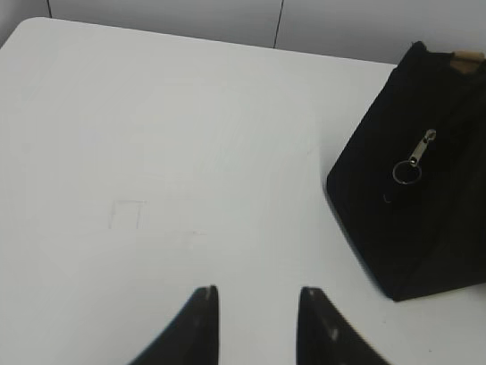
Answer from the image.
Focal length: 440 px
(1) would 0.3 m of forward travel leave the gripper short of the zipper near column 413, row 161
Solution: No.
(2) Does the black bag near column 439, row 206 appear on the right-hand side relative to the gripper?
Solution: Yes.
(3) How far do I need to slide sideways to line up with the zipper near column 413, row 161? I need it in m.
Solution: Estimate: 0.123 m to the right.
(4) Tell me the distance between the camera and the black bag near column 439, row 206. I need it in m.
Solution: The depth is 0.329 m.
